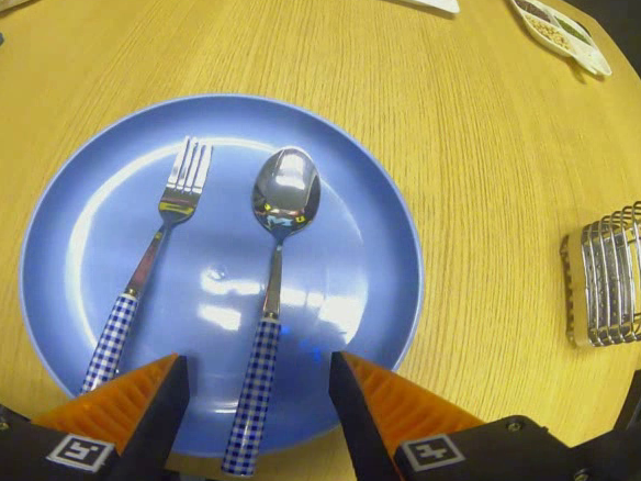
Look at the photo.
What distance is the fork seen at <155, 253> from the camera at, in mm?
Maybe 174 mm.
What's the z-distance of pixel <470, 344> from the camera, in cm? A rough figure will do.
Somewhere near 20 cm.
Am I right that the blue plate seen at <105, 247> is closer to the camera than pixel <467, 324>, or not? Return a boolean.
True
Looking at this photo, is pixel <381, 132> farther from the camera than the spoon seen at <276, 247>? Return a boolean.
True
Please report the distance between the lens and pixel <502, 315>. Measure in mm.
The camera is 207 mm from pixel <502, 315>.
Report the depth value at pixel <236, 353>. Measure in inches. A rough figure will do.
It's about 7 in away.
